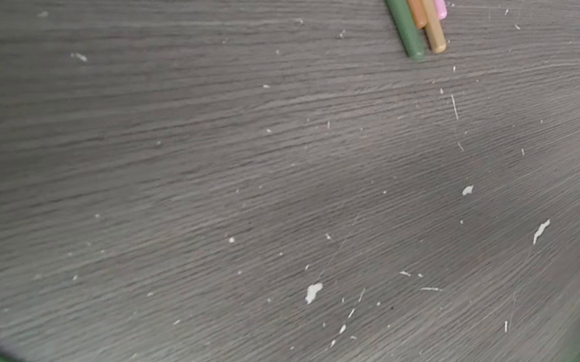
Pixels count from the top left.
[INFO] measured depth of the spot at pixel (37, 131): 0.183 m.
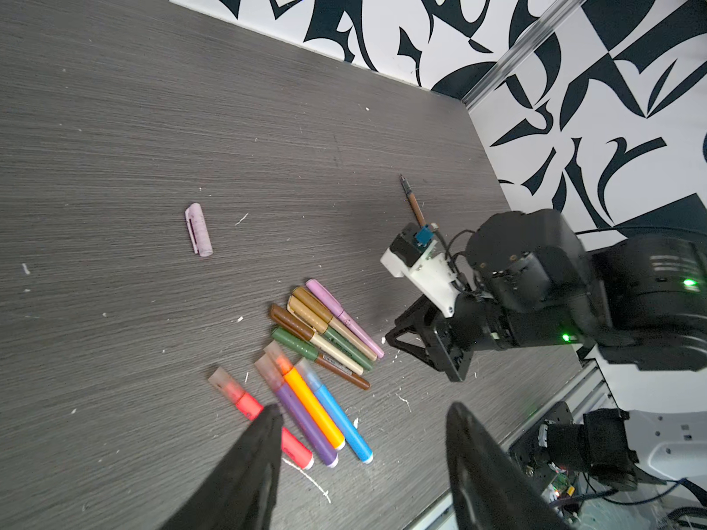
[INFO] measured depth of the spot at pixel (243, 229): 0.371 m.
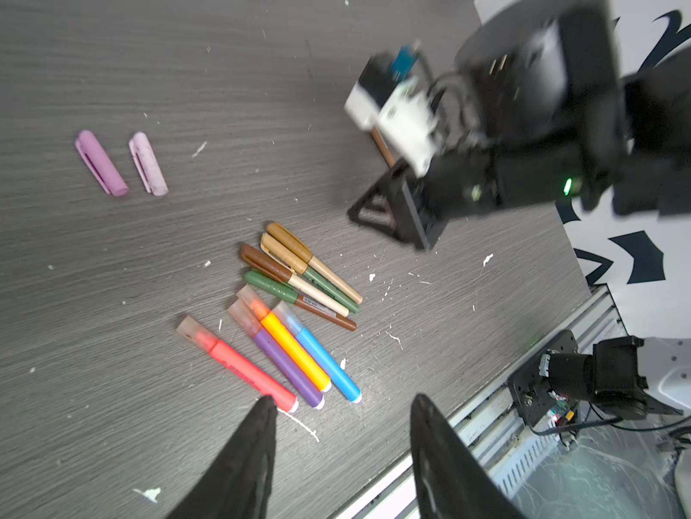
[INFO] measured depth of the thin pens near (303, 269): 0.321 m.
